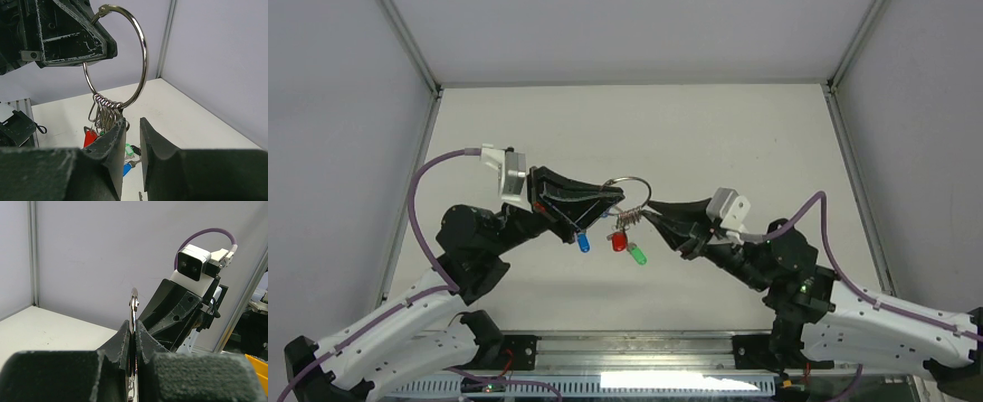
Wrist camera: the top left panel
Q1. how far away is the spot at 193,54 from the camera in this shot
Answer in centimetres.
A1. The camera is 80.1 centimetres from the spot at 193,54.

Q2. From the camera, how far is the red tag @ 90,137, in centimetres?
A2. 18.6 centimetres or so.

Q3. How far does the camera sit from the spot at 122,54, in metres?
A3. Depth: 0.845 metres.

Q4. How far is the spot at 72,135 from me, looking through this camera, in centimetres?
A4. Looks like 57.1 centimetres.

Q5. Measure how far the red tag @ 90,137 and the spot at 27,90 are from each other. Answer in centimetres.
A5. About 66.3 centimetres.

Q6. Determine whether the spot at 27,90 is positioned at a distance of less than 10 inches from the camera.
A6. No

